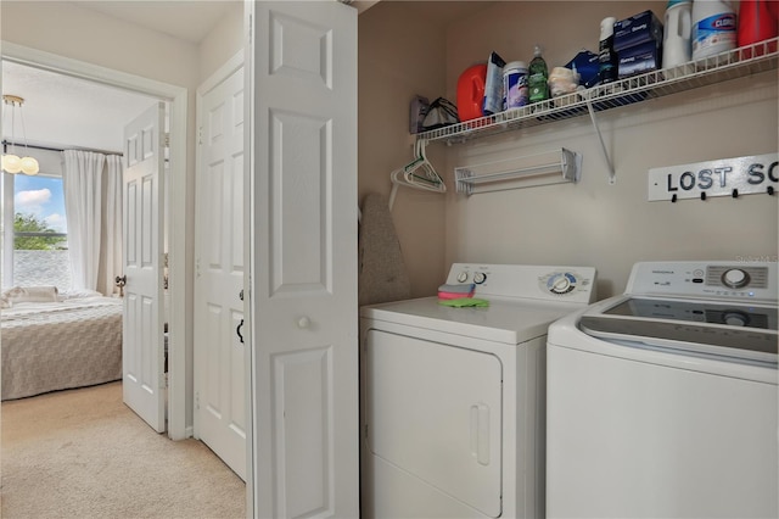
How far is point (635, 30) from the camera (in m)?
1.364
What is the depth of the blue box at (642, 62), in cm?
136.5
